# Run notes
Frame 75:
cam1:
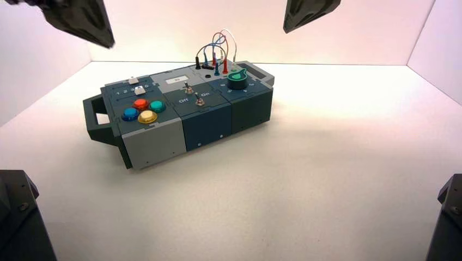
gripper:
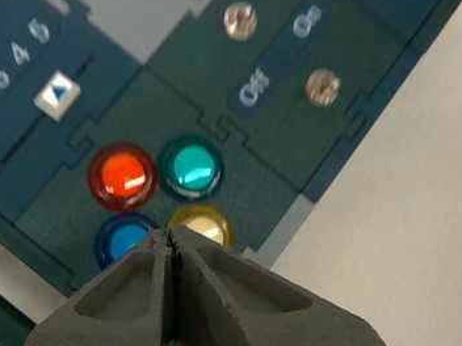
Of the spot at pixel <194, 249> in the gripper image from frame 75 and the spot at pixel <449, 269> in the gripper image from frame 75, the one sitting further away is the spot at pixel <449, 269> in the gripper image from frame 75.
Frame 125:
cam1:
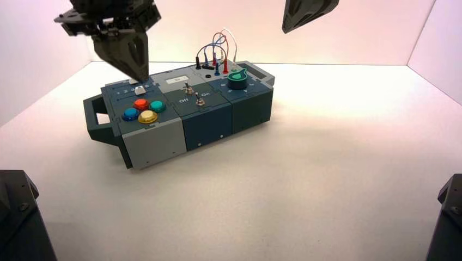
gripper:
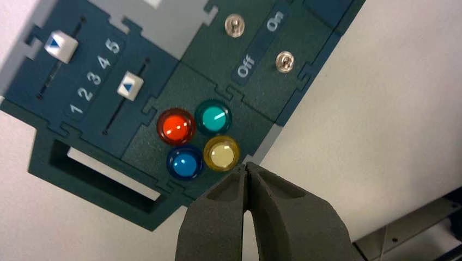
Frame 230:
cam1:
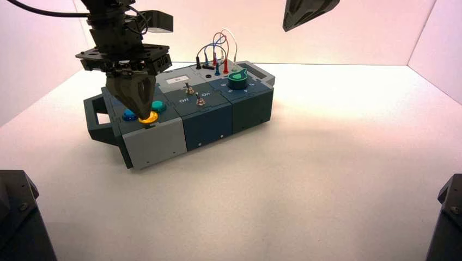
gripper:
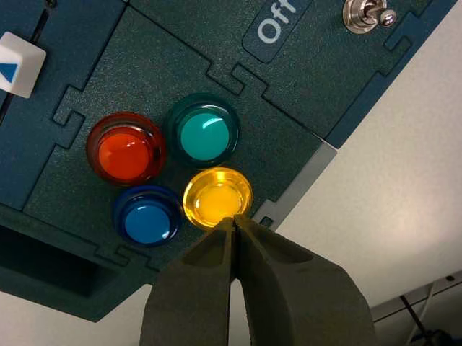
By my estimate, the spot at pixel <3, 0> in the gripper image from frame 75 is 261mm from the camera.
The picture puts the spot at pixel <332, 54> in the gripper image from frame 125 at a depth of 308mm.
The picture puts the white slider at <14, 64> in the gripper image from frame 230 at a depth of 99mm.
